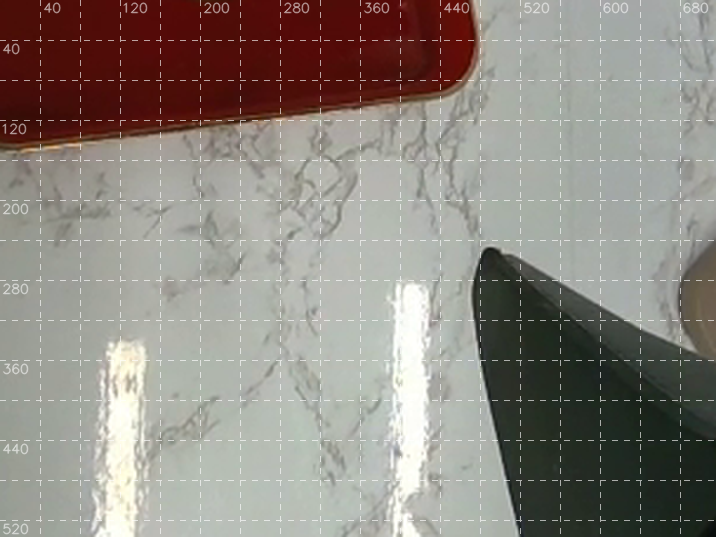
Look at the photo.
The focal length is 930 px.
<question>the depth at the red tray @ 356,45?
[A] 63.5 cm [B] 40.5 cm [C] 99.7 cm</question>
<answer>[B] 40.5 cm</answer>
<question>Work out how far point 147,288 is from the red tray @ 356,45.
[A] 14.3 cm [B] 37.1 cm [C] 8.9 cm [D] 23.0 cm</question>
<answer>[A] 14.3 cm</answer>
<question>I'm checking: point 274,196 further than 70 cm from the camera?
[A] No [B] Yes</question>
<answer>[A] No</answer>
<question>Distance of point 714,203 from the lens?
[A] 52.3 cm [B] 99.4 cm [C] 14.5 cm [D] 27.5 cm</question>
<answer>[A] 52.3 cm</answer>
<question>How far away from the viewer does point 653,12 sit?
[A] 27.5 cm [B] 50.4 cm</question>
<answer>[B] 50.4 cm</answer>
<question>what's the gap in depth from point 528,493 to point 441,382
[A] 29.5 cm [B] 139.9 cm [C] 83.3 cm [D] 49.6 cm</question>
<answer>[A] 29.5 cm</answer>
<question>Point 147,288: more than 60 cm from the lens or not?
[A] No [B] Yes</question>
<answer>[A] No</answer>
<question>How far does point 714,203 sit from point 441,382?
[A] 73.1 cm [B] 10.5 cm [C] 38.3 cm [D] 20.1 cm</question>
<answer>[D] 20.1 cm</answer>
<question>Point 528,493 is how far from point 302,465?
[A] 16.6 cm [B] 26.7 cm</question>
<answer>[B] 26.7 cm</answer>
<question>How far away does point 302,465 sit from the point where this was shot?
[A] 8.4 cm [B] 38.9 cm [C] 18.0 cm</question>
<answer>[B] 38.9 cm</answer>
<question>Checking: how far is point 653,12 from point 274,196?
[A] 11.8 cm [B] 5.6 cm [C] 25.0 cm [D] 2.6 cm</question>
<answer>[C] 25.0 cm</answer>
